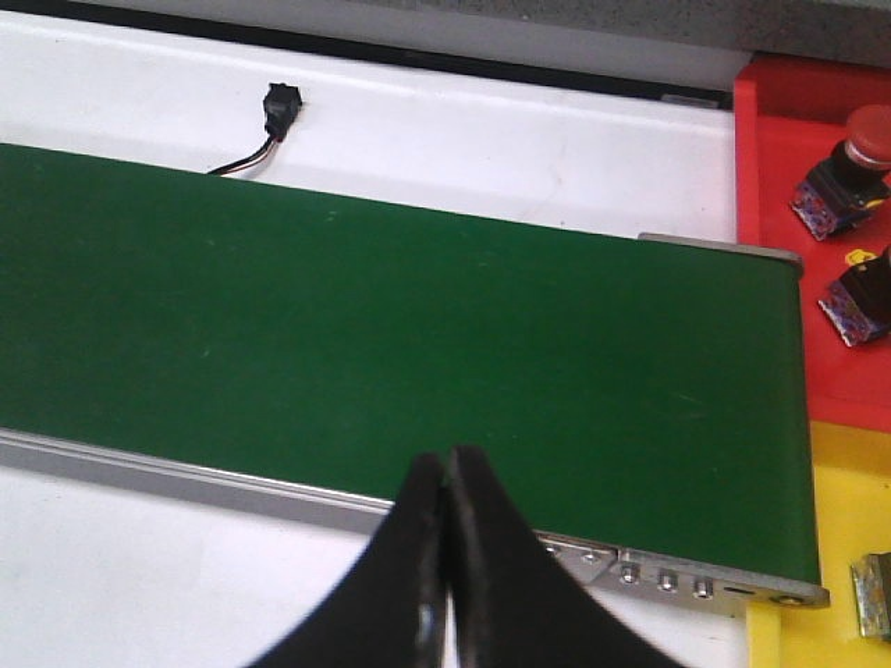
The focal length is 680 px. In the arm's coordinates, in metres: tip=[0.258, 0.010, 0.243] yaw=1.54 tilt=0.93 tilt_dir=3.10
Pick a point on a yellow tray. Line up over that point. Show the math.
Yellow tray: pixel (852, 458)
Spot straight below the gripper: (455, 642)
Gap right in the image ≈ 0.199 m
Gap up in the image ≈ 0.087 m
Image right, in the arm's axes = (cos(yaw), sin(yaw)) = (cos(1.54), sin(1.54)) = (0.031, 1.000)
Image up, in the arm's axes = (-sin(yaw), cos(yaw)) = (-1.000, 0.031)
Move = gap right × image right + gap up × image up = 0.199 × (0.031, 1.000) + 0.087 × (-1.000, 0.031) = (-0.081, 0.202) m
Target = tip + move = (0.258, 0.010) + (-0.081, 0.202) = (0.177, 0.212) m
Distance to move = √((-0.081)² + 0.202²) = 0.218 m
Lined up before the move (within 0.02 m)? 0.218 ≥ 0.02, so no
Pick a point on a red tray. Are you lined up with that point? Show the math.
Red tray: pixel (797, 103)
Spot straight below the gripper: (455, 642)
Gap right in the image ≈ 0.232 m
Gap up in the image ≈ 0.323 m
Image right, in the arm's axes = (cos(yaw), sin(yaw)) = (cos(1.54), sin(1.54)) = (0.031, 1.000)
Image up, in the arm's axes = (-sin(yaw), cos(yaw)) = (-1.000, 0.031)
Move = gap right × image right + gap up × image up = 0.232 × (0.031, 1.000) + 0.323 × (-1.000, 0.031) = (-0.316, 0.242) m
Target = tip + move = (0.258, 0.010) + (-0.316, 0.242) = (-0.058, 0.252) m
Distance to move = √((-0.316)² + 0.242²) = 0.398 m
Lined up (within 0.02 m)? 0.398 ≥ 0.02, so no
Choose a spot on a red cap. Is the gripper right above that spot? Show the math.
Red cap: pixel (870, 121)
Spot straight below the gripper: (455, 642)
Gap right in the image ≈ 0.224 m
Gap up in the image ≈ 0.242 m
Image right, in the arm's axes = (cos(yaw), sin(yaw)) = (cos(1.54), sin(1.54)) = (0.031, 1.000)
Image up, in the arm's axes = (-sin(yaw), cos(yaw)) = (-1.000, 0.031)
Move = gap right × image right + gap up × image up = 0.224 × (0.031, 1.000) + 0.242 × (-1.000, 0.031) = (-0.235, 0.232) m
Target = tip + move = (0.258, 0.010) + (-0.235, 0.232) = (0.023, 0.242) m
Distance to move = √((-0.235)² + 0.232²) = 0.330 m
Lined up (within 0.02 m)? 0.330 ≥ 0.02, so no
